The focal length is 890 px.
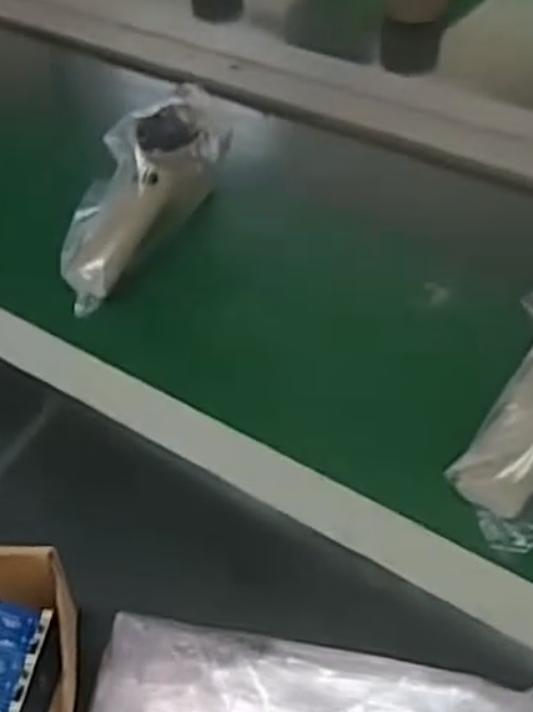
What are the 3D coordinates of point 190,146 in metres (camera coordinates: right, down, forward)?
(-0.056, -0.149, 0.636)

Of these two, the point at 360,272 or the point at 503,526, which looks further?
the point at 360,272

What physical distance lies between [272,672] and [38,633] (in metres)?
0.108

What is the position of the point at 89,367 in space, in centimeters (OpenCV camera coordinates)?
(-11.1, 0.8, 54.7)

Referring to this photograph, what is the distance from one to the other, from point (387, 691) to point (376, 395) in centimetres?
21.5

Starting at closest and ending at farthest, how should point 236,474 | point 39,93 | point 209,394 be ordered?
point 236,474
point 209,394
point 39,93

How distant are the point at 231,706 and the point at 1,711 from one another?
0.331ft

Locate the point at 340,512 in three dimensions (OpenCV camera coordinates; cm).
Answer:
(3.8, 8.4, 48.8)

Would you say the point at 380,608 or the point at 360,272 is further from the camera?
the point at 360,272

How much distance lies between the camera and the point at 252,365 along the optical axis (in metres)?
0.574

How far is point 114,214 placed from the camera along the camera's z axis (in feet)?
1.987

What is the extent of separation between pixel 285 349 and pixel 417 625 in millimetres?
205

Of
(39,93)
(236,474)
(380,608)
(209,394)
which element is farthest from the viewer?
(39,93)

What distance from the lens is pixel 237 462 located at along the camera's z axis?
0.507 m

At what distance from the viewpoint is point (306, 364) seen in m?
0.579

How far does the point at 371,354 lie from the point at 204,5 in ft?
1.894

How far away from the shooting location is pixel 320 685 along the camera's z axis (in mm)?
403

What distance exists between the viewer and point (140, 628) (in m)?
0.423

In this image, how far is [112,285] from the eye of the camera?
1.969ft

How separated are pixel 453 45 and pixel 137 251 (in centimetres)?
76.4

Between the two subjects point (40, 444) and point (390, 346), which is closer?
point (40, 444)

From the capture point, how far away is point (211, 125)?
2.093 ft

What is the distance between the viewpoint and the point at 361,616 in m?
0.443
